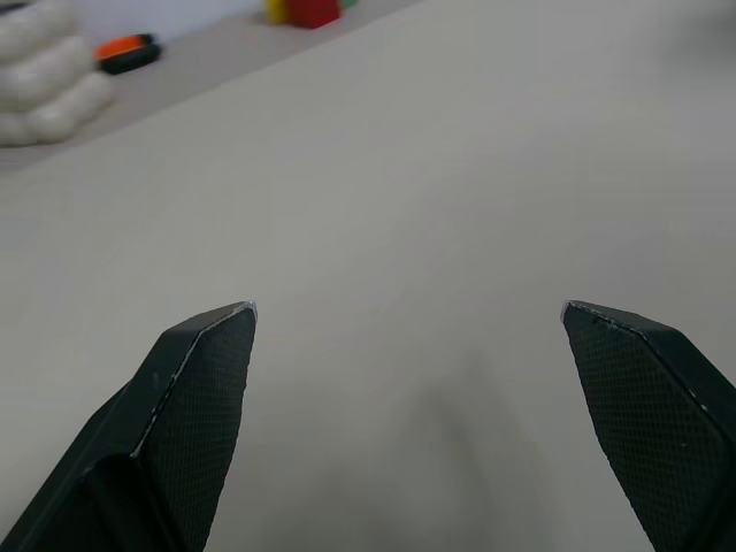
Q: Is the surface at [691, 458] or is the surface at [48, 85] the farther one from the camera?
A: surface at [48, 85]
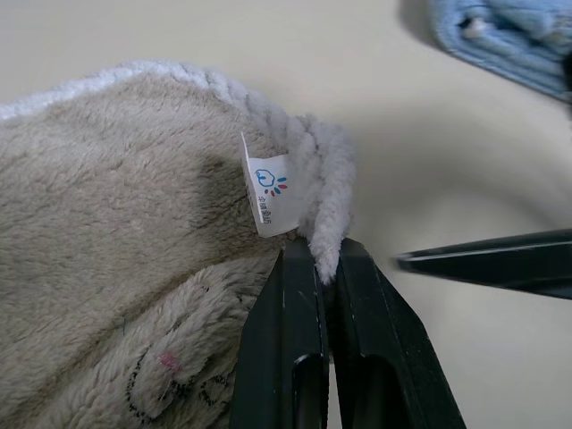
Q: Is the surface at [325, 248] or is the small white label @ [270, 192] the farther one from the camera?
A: small white label @ [270, 192]
